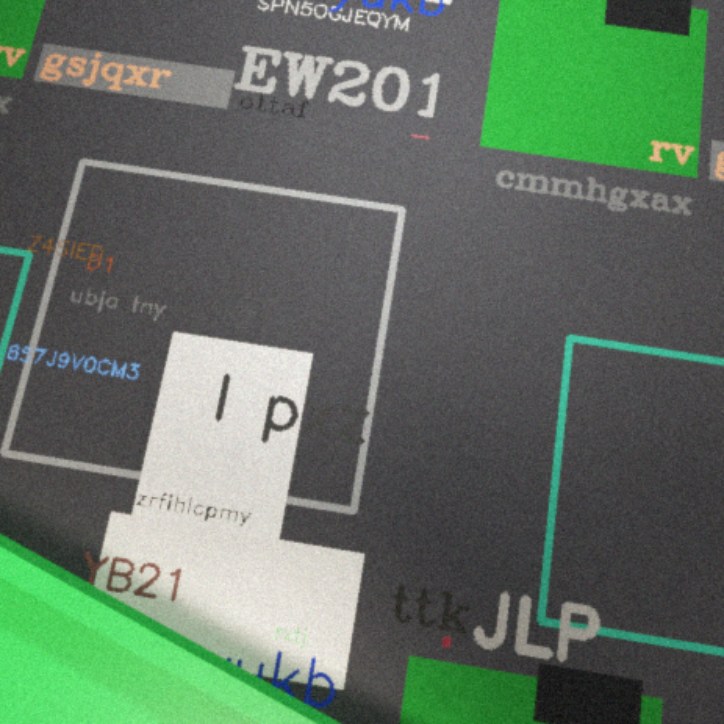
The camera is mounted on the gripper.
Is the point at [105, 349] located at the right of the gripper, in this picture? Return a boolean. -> False
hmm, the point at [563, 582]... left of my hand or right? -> Right.
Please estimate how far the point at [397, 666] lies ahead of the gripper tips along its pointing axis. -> 10.5 cm.
